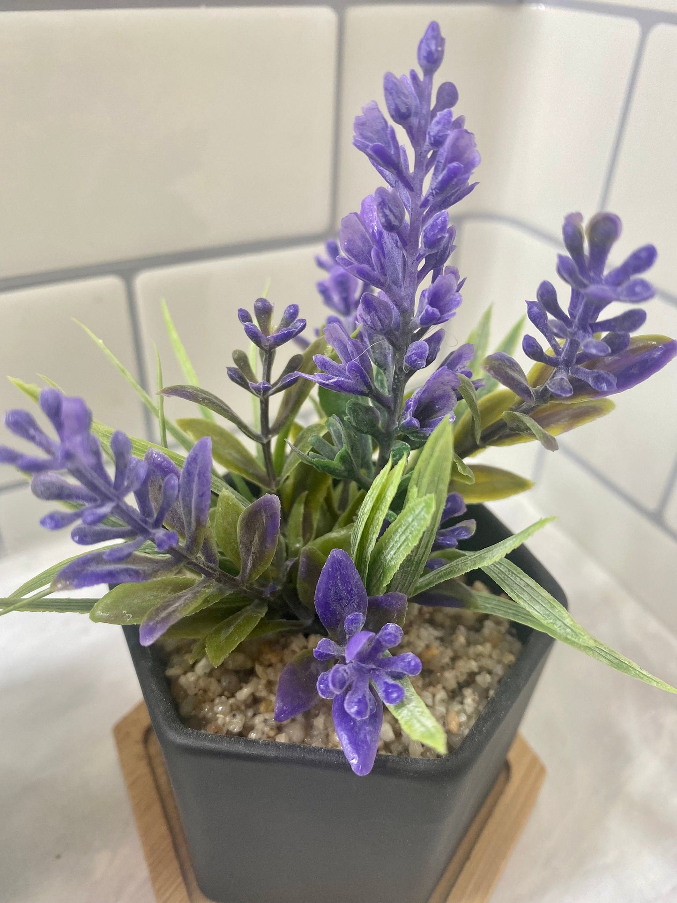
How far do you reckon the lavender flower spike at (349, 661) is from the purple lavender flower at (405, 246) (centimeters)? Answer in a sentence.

The lavender flower spike at (349, 661) and the purple lavender flower at (405, 246) sit about 7.9 cm from each other.

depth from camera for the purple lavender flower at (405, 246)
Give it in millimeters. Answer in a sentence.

The depth of the purple lavender flower at (405, 246) is 176 mm.

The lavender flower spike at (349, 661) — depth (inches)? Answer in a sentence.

The distance from the camera to the lavender flower spike at (349, 661) is 6.7 in.

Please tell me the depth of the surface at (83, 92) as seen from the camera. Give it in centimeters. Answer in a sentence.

Relative to the camera, the surface at (83, 92) sits at a depth of 26.0 cm.

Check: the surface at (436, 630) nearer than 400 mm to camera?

yes

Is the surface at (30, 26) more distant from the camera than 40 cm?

no

